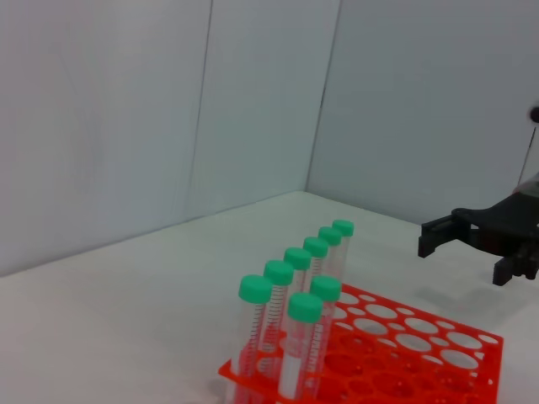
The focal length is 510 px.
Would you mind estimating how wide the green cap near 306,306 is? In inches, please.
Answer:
around 0.8 inches
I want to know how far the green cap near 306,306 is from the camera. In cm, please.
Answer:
around 30.9 centimeters
